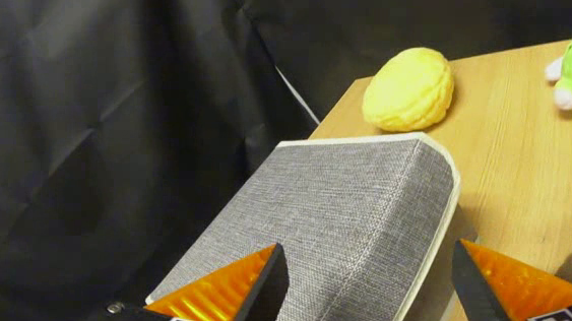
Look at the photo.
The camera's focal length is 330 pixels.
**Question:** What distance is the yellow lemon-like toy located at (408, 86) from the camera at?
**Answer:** Its depth is about 47.1 centimetres.

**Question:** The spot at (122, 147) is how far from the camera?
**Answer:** 91.4 centimetres.

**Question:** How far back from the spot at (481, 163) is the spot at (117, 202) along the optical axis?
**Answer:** The spot at (117, 202) is farther by 52.4 centimetres.

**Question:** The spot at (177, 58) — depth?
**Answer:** It's about 95.1 centimetres away.

